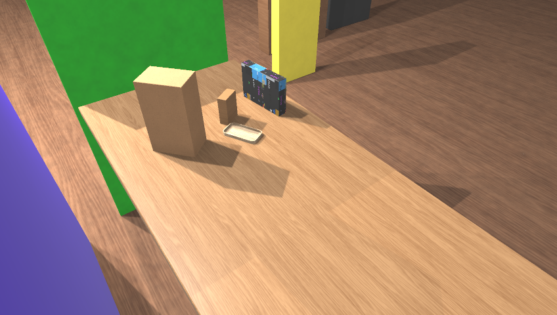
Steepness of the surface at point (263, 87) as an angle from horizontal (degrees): 90
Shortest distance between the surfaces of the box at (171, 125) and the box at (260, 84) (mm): 229
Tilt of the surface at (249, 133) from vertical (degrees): 89
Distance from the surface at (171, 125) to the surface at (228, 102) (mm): 200
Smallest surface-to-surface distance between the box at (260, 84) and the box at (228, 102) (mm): 86
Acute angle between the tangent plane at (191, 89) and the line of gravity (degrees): 0
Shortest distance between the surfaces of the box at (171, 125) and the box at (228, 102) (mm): 83
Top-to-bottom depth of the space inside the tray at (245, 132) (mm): 8
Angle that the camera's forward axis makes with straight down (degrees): 49
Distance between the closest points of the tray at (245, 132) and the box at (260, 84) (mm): 100
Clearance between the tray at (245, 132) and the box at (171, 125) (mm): 51
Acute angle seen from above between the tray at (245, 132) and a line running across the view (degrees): 26
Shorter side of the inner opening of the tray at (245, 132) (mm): 54
